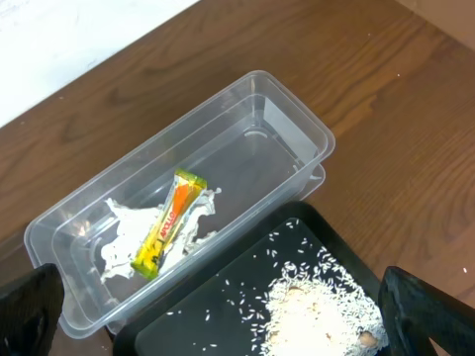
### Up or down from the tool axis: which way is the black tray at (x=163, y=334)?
Down.

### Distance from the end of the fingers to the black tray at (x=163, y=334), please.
0.317 m.

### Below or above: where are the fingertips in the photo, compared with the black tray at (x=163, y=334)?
Above.

